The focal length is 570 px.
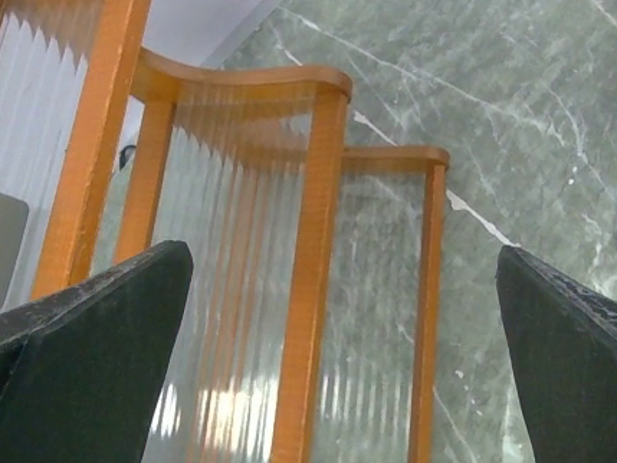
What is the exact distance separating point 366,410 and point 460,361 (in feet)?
0.275

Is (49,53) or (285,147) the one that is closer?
(49,53)

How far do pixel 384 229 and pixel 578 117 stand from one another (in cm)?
18.4

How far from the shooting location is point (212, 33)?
593 millimetres

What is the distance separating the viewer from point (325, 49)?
1.776ft

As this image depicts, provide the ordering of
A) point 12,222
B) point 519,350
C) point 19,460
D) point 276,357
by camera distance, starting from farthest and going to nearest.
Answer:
point 276,357 > point 12,222 > point 519,350 > point 19,460

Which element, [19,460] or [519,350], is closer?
[19,460]

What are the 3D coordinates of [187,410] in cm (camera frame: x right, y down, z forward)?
(-7.3, 10.9, 36.3)

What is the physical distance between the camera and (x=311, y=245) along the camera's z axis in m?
0.324

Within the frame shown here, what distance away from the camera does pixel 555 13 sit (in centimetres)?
46.1

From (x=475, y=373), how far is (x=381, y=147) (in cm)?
19.0

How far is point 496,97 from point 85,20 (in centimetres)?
33.8

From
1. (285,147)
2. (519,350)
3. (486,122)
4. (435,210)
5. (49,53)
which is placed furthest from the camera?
(486,122)

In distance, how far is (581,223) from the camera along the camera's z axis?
417 mm

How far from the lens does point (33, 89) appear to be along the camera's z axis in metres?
0.249

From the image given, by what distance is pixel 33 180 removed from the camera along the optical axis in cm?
23.5

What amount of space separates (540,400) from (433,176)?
1.118ft

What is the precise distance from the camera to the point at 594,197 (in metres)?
0.417

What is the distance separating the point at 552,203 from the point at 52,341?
1.340ft

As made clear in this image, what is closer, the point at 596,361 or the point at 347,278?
the point at 596,361

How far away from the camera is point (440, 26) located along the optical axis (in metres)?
0.500

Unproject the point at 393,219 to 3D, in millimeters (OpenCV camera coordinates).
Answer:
(72, -11, 475)

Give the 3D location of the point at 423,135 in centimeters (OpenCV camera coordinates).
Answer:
(10.1, -8.4, 48.3)
